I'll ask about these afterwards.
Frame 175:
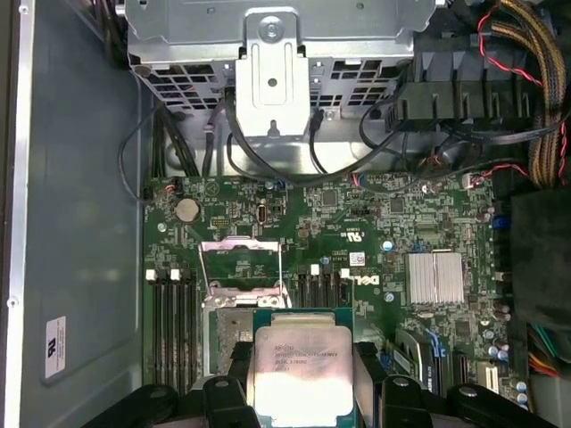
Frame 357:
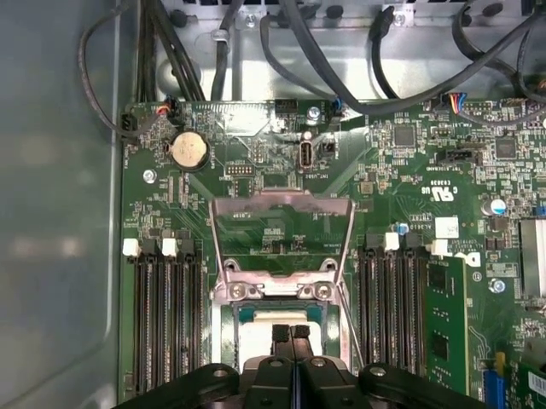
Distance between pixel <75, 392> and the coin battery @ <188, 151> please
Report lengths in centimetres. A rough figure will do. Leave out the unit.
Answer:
13
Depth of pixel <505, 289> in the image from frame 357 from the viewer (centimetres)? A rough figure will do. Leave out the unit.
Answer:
19
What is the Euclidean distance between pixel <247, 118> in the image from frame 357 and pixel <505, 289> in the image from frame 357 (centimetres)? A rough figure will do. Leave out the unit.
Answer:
17
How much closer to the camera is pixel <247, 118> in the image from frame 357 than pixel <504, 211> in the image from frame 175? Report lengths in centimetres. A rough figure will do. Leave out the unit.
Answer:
10
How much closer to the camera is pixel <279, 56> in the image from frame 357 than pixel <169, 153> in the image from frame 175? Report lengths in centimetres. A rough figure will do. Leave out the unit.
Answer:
12
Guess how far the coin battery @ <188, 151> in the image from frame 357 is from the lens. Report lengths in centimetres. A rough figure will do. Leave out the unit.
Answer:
19
